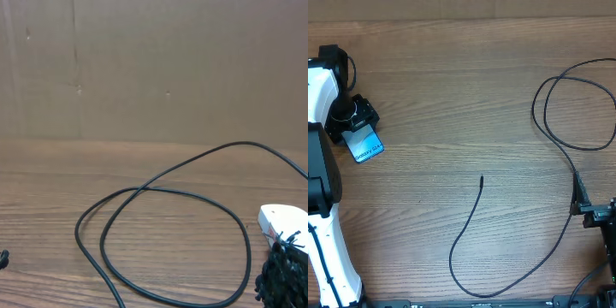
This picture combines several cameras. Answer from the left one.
From this vantage point, how far off is pixel (144, 237) in cm?
=> roughly 36.3 cm
How far would I have to move to get from the socket at (304, 235) to the brown wall at (137, 68) in a straight line in cm?
=> roughly 42.6 cm
What's the spatial distance between pixel (185, 223) and pixel (44, 227) in cm?
=> roughly 19.3 cm
Please determine how far apart pixel (170, 208) and pixel (299, 153) are. (in cm)
=> roughly 36.0 cm
Depth of pixel (185, 223) from the viewer in cm?
=> roughly 39.3 cm
